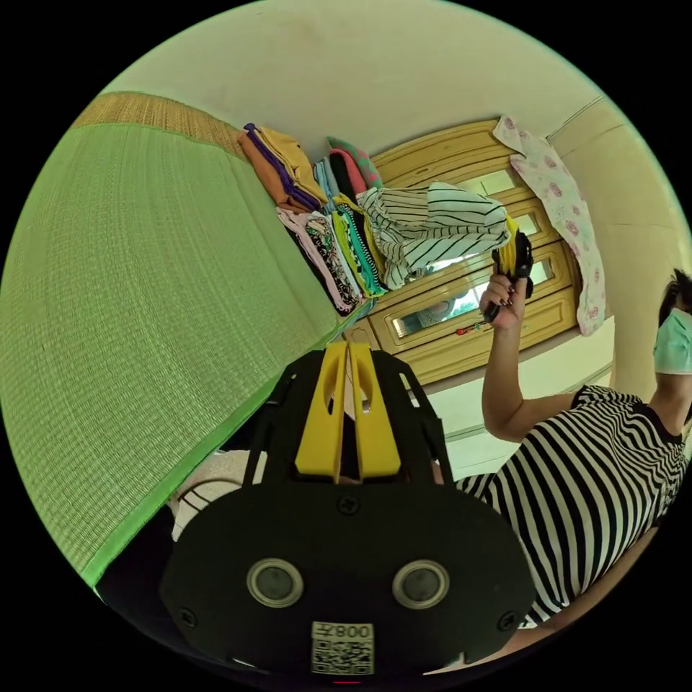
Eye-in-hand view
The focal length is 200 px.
Operator: Which is nearer to us in this shot, pixel (192, 215) or pixel (187, 373)?
Robot: Pixel (187, 373)
Operator: Which is nearer to us in this shot, pixel (342, 225) or pixel (206, 373)?
Robot: Pixel (206, 373)
Operator: Which is nearer to us in this shot, pixel (486, 261) or pixel (220, 352)?
Robot: Pixel (220, 352)
Operator: How far away does pixel (400, 525) sit from the point where this was shot?
Robot: Approximately 4.2 centimetres
